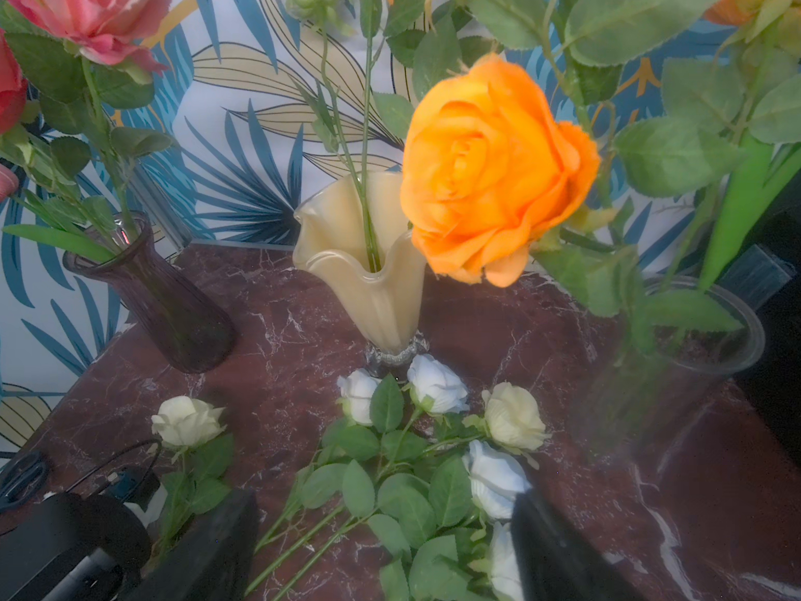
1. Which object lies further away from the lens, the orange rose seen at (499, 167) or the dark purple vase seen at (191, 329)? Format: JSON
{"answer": "dark purple vase"}
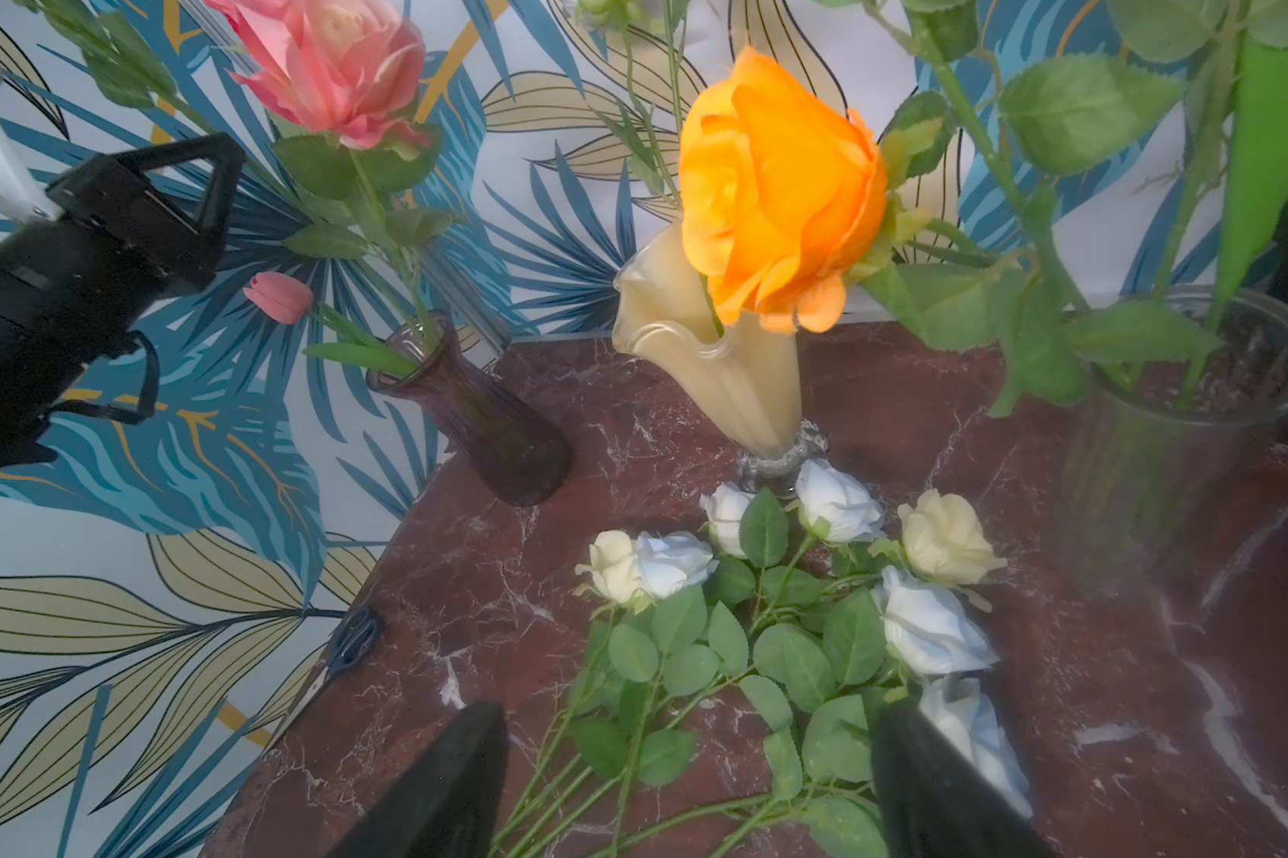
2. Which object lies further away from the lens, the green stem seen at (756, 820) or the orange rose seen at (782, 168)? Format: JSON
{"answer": "green stem"}
